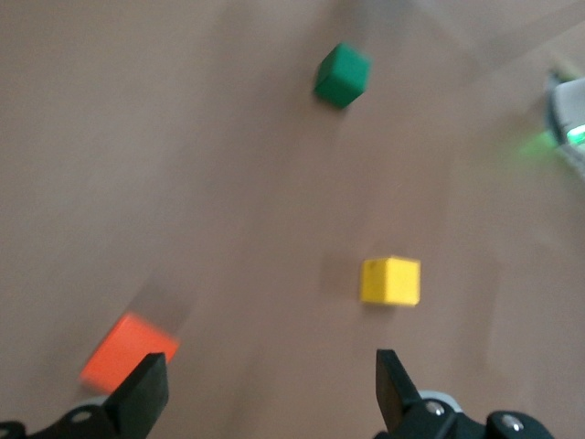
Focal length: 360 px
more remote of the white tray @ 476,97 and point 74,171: No white tray in this image.
orange cube pixel: 129,353
